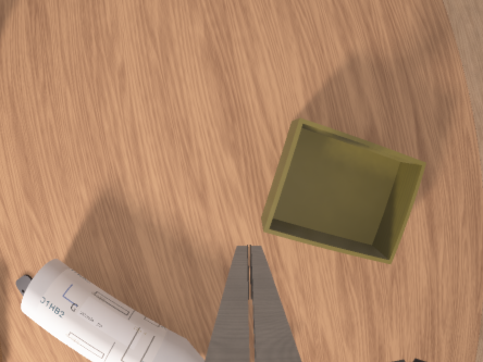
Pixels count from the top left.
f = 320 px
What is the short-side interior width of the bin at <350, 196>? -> 2.9 in
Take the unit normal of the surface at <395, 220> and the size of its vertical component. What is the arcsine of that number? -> 0 degrees
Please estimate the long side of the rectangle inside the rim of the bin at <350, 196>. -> 3.7 in
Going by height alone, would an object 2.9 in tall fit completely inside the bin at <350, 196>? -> no
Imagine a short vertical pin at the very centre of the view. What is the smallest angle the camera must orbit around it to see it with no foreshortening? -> 82 degrees
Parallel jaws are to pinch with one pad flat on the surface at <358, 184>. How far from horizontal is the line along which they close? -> 90 degrees
